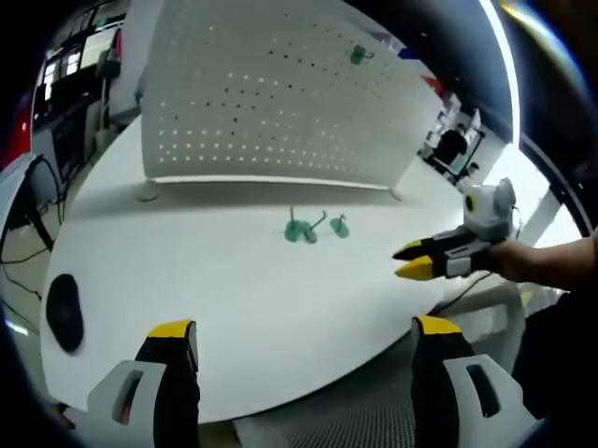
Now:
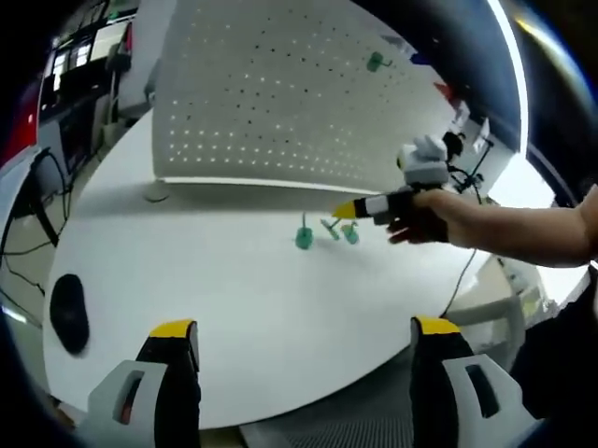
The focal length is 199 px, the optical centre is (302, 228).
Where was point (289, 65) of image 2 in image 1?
[273, 62]
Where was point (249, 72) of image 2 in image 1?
[234, 71]
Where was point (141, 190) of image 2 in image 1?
[133, 191]
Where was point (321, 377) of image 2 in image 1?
[316, 369]
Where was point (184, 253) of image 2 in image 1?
[175, 250]
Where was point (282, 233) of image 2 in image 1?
[272, 228]
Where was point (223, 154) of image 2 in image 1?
[211, 152]
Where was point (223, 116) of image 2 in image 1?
[210, 115]
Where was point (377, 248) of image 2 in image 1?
[367, 240]
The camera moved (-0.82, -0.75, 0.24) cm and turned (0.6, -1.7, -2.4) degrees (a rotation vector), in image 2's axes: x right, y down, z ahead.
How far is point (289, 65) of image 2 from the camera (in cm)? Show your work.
Same point in image 1: (273, 62)
Lens distortion: too large to triangulate
Depth: about 23.1 cm
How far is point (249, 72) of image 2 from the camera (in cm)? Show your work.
Same point in image 1: (234, 71)
Lens distortion: too large to triangulate
Depth: about 22.1 cm
